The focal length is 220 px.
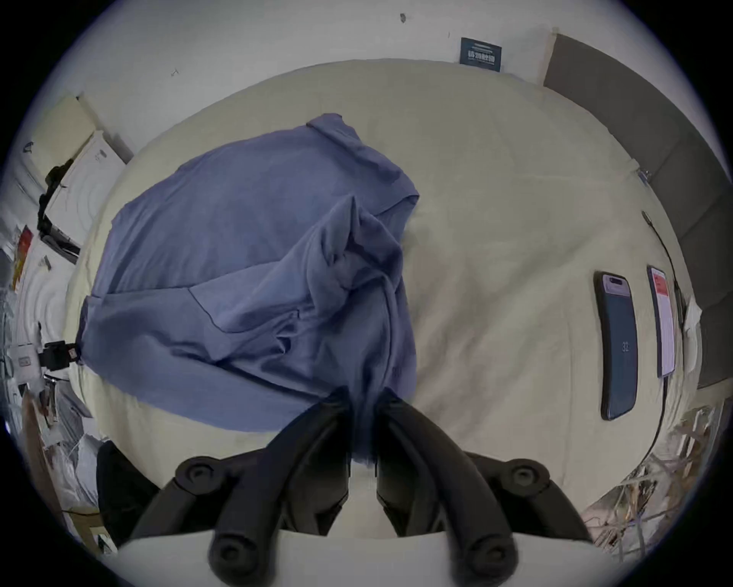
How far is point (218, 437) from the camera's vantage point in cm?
12.5

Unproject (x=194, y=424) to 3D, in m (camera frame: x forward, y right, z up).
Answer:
(0.128, -0.151, -0.114)

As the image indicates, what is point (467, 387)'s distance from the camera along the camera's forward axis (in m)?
0.125

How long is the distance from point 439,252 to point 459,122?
224 mm

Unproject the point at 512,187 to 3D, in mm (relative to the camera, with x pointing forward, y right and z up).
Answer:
(173, 149, 109)

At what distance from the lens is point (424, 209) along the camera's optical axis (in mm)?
172

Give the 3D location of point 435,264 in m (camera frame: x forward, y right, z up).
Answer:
(0.155, 0.051, 0.022)

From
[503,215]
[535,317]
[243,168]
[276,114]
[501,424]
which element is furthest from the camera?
[276,114]

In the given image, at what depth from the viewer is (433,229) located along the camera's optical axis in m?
0.165

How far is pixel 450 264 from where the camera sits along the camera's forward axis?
0.505 ft

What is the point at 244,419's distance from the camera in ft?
0.413

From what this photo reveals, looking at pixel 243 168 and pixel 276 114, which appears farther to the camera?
pixel 276 114

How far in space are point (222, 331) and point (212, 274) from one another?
58 mm

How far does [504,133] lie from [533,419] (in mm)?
336

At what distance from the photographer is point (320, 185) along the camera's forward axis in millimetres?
178

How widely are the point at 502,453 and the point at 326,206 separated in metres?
0.235

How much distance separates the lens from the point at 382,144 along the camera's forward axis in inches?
8.15

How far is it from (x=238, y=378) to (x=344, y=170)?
0.198 m

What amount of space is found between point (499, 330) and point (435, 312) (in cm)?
5.0

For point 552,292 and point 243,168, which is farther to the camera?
point 243,168

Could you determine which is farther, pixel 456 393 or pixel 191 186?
pixel 191 186

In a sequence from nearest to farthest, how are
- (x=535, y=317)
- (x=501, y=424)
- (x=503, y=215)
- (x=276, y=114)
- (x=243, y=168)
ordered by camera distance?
(x=501, y=424) < (x=535, y=317) < (x=503, y=215) < (x=243, y=168) < (x=276, y=114)

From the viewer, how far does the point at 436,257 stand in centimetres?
15.7
